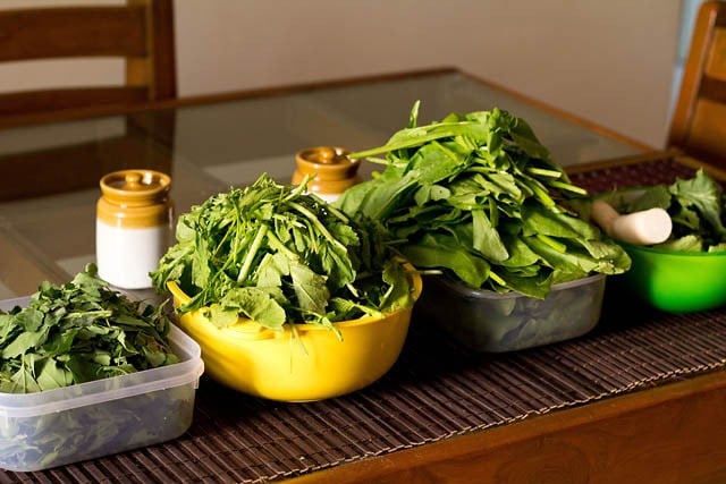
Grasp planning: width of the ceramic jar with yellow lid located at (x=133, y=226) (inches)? 3.4
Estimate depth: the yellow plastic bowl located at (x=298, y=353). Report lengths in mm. 1907
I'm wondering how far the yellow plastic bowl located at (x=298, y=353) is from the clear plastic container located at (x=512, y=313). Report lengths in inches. 11.0
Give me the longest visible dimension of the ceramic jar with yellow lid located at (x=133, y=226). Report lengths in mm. 138
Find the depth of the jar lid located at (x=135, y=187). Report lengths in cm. 214.0
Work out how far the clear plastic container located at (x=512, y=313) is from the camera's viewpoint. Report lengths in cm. 205.8
